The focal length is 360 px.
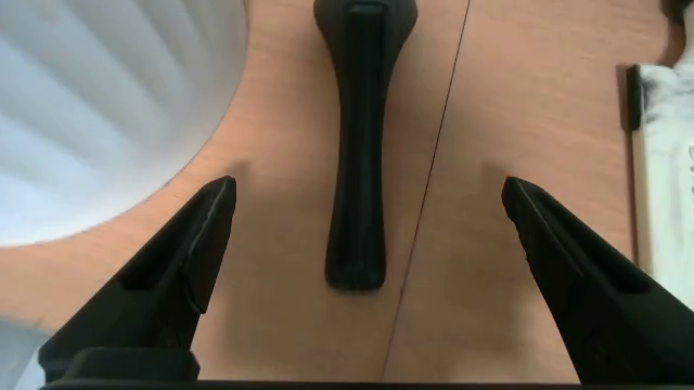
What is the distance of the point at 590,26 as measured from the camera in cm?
15.5

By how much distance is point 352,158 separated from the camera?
0.14 metres

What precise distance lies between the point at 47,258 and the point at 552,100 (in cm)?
21.7

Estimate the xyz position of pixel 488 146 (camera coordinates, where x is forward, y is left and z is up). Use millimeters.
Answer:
(145, -59, 19)

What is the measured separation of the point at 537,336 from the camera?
12.9 cm

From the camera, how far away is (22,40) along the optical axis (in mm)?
92

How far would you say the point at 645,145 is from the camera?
134 mm

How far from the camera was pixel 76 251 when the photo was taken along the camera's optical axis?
0.14 metres

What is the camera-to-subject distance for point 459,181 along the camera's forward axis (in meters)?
0.14

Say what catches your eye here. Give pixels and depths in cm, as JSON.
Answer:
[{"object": "smooth black handle", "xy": [358, 141], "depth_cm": 13.5}]

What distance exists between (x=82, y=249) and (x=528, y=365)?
0.583 ft

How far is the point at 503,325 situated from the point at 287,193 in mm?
96

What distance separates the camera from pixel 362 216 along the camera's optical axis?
130 millimetres

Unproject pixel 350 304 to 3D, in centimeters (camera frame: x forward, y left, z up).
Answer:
(13.4, -0.2, -4.3)

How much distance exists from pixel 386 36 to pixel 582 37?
0.09 meters
